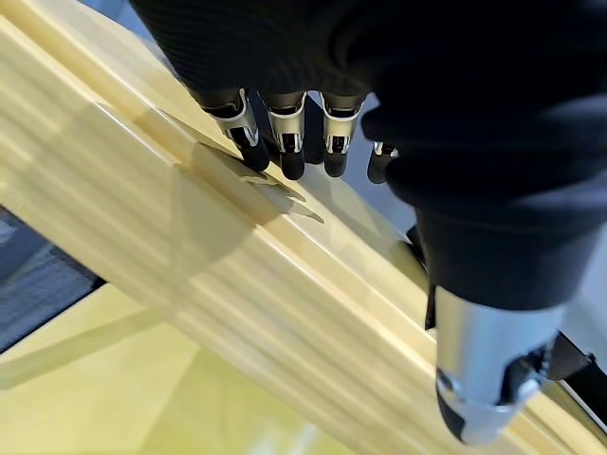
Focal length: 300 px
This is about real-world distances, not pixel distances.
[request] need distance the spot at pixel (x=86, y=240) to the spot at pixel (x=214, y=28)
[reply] About 8.6 cm.
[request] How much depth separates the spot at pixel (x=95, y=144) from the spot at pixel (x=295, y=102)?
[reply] About 3.8 cm.
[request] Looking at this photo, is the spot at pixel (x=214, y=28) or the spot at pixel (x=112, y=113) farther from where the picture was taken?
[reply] The spot at pixel (x=112, y=113).
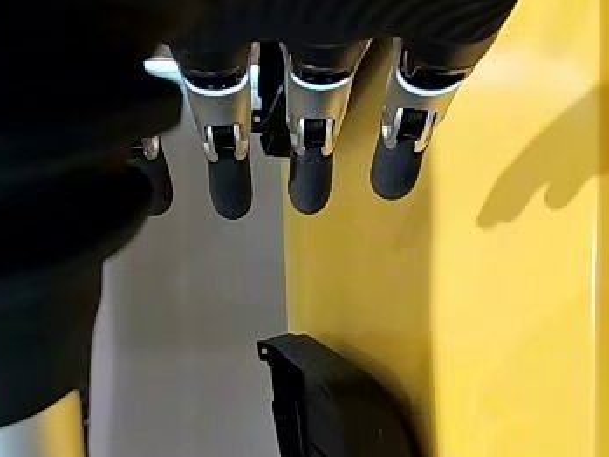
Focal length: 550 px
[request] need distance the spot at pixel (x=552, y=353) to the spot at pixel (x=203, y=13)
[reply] About 15.9 cm.
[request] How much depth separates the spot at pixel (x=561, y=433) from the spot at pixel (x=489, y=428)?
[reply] About 4.3 cm.
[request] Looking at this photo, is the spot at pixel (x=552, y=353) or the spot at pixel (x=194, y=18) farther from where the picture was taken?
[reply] The spot at pixel (x=552, y=353).
